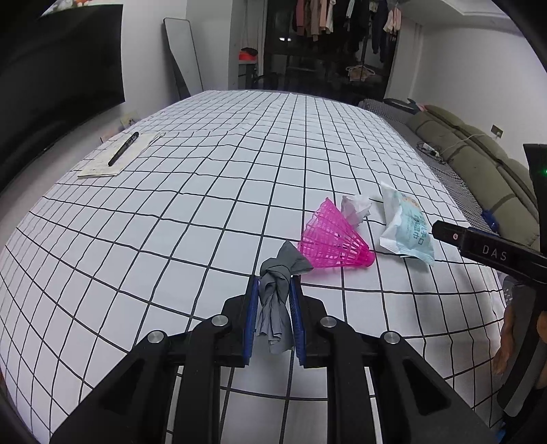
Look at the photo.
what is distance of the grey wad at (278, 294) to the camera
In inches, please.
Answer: 4.5
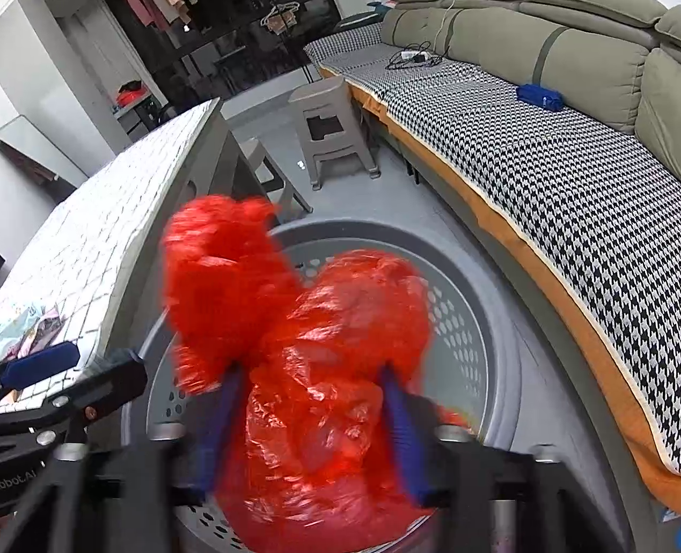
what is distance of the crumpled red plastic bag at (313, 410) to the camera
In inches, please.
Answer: 3.9
